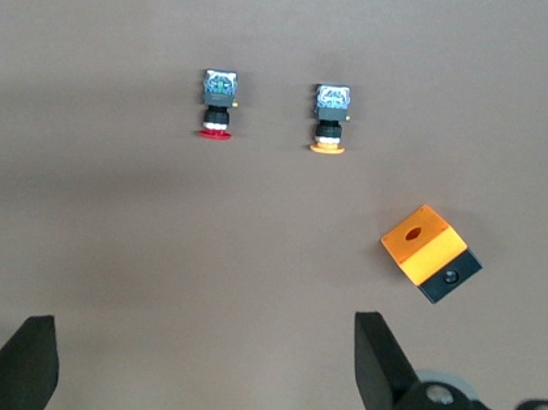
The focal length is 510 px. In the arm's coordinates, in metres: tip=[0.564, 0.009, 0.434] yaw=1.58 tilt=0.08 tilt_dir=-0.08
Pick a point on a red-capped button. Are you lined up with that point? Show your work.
Red-capped button: at (219, 105)
Where the gripper would land: (228, 121)
Offset right in the picture ≈ -0.009 m
Offset up in the picture ≈ 0.018 m
Picture right, in the arm's axes = (cos(yaw), sin(yaw)) = (cos(1.58), sin(1.58)) = (-0.009, 1.000)
Picture up, in the arm's axes = (-sin(yaw), cos(yaw)) = (-1.000, -0.009)
Move = offset right · picture right + offset up · picture up = -0.009 · (-0.009, 1.000) + 0.018 · (-1.000, -0.009) = (-0.018, -0.009) m
Target = tip + move = (0.564, 0.009) + (-0.018, -0.009) = (0.546, 0.000) m
Length of the move = √((-0.018)² + (-0.009)²) = 0.02012 m
Lined up (within 0.02 m)? 0.02012 ≥ 0.02, so no
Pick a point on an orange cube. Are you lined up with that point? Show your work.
Orange cube: at (429, 252)
Where the gripper would land: (228, 121)
Offset right in the picture ≈ 0.218 m
Offset up in the picture ≈ -0.141 m
Picture right, in the arm's axes = (cos(yaw), sin(yaw)) = (cos(1.58), sin(1.58)) = (-0.009, 1.000)
Picture up, in the arm's axes = (-sin(yaw), cos(yaw)) = (-1.000, -0.009)
Move = offset right · picture right + offset up · picture up = 0.218 · (-0.009, 1.000) + (-0.141) · (-1.000, -0.009) = (0.139, 0.219) m
Target = tip + move = (0.564, 0.009) + (0.139, 0.219) = (0.703, 0.228) m
Length of the move = √(0.139² + 0.219²) = 0.259 m
Lined up (within 0.02 m)? 0.259 ≥ 0.02, so no
